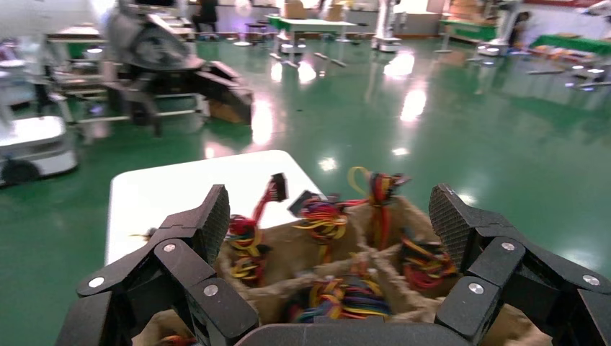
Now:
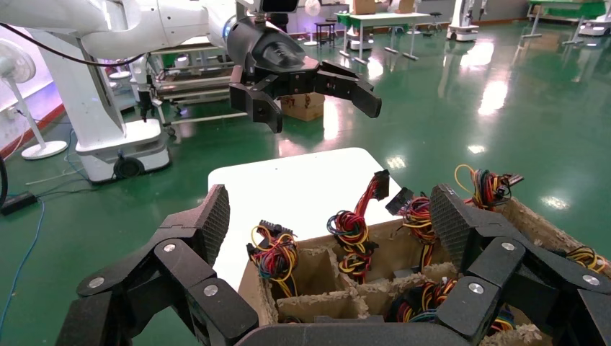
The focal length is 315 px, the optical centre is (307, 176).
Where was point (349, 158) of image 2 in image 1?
[266, 161]
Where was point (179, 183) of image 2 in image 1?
[88, 188]
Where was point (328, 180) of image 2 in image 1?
[247, 183]
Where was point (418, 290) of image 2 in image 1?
[307, 290]
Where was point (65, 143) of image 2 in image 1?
out of view
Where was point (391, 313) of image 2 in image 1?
[283, 314]
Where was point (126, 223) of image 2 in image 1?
[16, 236]
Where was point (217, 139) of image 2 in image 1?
[136, 140]
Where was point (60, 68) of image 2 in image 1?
out of view
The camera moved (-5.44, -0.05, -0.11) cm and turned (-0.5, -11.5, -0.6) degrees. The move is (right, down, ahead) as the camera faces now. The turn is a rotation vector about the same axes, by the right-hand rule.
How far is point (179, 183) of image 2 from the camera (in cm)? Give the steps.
In image 1: (88, 188)
Lens distortion: small
Corrected for the turn = (88, 188) rotated by (0.5, 11.5, 0.6) degrees = (171, 182)
Disparity in x = 171 - 179 = -8 px, too small to triangulate
Depth by eye ≈ 188.6 cm
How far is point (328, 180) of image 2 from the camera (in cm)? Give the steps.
In image 1: (247, 183)
Lens distortion: small
Corrected for the turn = (247, 183) rotated by (0.5, 11.5, 0.6) degrees = (311, 180)
Disparity in x = 311 - 328 = -17 px
Pixels from centre = 311 - 307 = 4 px
Depth = (focal length · move right - pixels from centre · move ahead) / disparity = (315 · (-5.44) - 4 · (-0.11)) / (-17) = (-1713.6 - (-0.44)) / (-17) = -1713.16 / (-17) = 100.8 cm
